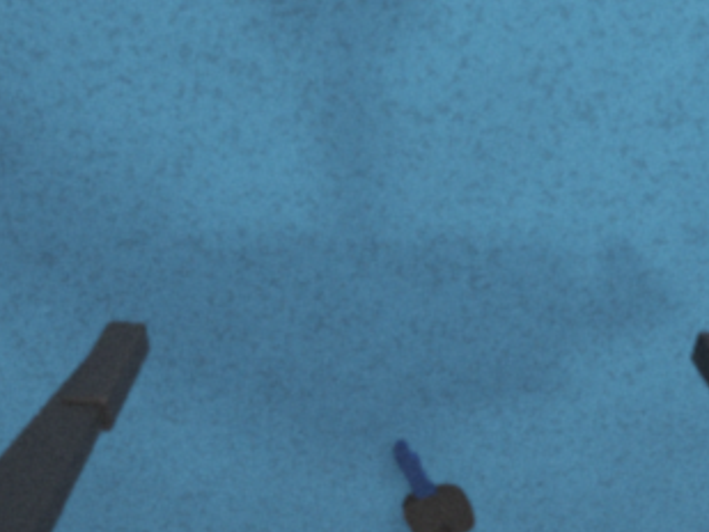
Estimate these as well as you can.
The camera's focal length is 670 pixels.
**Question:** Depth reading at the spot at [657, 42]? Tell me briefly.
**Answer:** The depth of the spot at [657, 42] is 14.1 cm.

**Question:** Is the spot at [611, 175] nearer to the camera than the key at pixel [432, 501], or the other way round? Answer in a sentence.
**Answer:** Comparing how far the key at pixel [432, 501] and the spot at [611, 175] are from the camera, the nearer is the spot at [611, 175].

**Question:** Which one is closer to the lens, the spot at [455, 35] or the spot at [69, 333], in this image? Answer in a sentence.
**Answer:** Of the spot at [455, 35] and the spot at [69, 333], nearest the camera position is the spot at [455, 35].

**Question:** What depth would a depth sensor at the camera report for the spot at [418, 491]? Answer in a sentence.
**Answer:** The picture puts the spot at [418, 491] at a depth of 21.6 cm.

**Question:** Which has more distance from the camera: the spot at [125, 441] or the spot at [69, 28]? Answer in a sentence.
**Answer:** Of the spot at [69, 28] and the spot at [125, 441], the one sitting further away is the spot at [125, 441].

